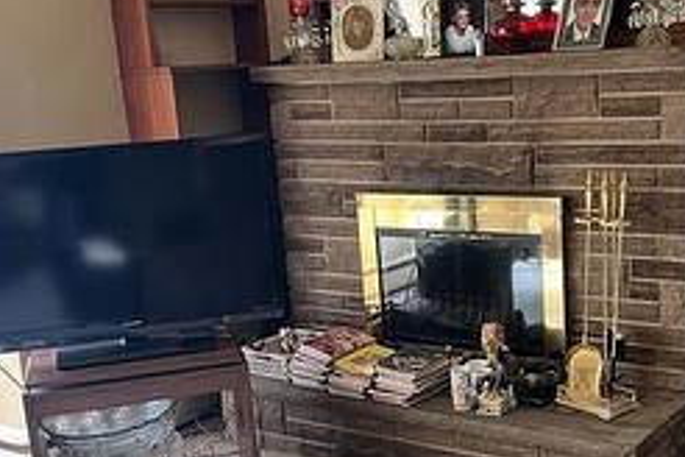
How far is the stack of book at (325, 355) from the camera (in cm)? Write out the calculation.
Edges: (294, 385), (356, 329)
Actual size ≈ 29.8 cm
Apparent size = sqrt((356 - 294)^2 + (385 - 329)^2) = 84 px
Focal length ≈ 1030 px
Distance from the camera = focal length * actual size / apparent size = 1030 * 29.8 / 84 = 365.4 cm
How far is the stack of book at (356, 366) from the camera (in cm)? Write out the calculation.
Edges: (373, 341), (340, 396)
Actual size ≈ 22.4 cm
Apparent size = sqrt((373 - 340)^2 + (396 - 341)^2) = 64 px
Distance from the camera = focal length * actual size / apparent size = 1030 * 22.4 / 64 = 360.5 cm
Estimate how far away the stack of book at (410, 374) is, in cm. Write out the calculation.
Edges: (372, 377), (449, 377)
Actual size ≈ 26.3 cm
Apparent size = 449 - 372 = 77 px
Distance from the camera = focal length * actual size / apparent size = 1030 * 26.3 / 77 = 351.8 cm
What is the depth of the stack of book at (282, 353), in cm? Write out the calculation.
Edges: (248, 364), (315, 331)
Actual size ≈ 28.0 cm
Apparent size = sqrt((315 - 248)^2 + (364 - 331)^2) = 75 px
Distance from the camera = focal length * actual size / apparent size = 1030 * 28.0 / 75 = 384.5 cm
